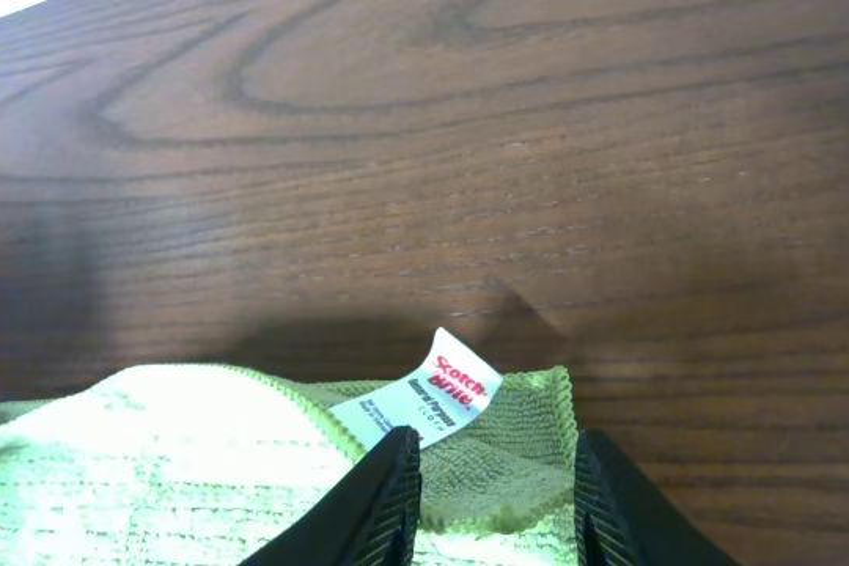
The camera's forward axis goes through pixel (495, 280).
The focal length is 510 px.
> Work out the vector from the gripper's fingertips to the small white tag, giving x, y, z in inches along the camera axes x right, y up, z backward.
(-0.6, 0.1, -1.6)
